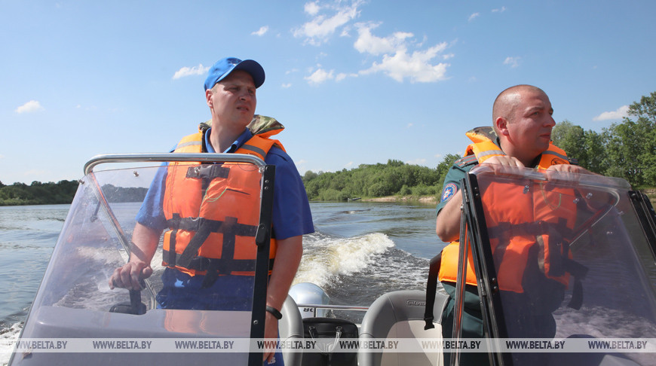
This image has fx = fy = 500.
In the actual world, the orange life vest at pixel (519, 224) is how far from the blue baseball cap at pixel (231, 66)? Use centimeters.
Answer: 116.8 cm.
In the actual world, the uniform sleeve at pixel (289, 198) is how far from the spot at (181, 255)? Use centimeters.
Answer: 45.1 cm.
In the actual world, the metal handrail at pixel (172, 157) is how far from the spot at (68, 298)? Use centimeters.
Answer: 50.0 cm.
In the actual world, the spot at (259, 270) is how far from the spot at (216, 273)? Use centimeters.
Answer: 13.6 cm.
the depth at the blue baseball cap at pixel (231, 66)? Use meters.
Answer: 1.913 m.
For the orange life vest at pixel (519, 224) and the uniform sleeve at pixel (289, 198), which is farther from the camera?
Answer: The uniform sleeve.
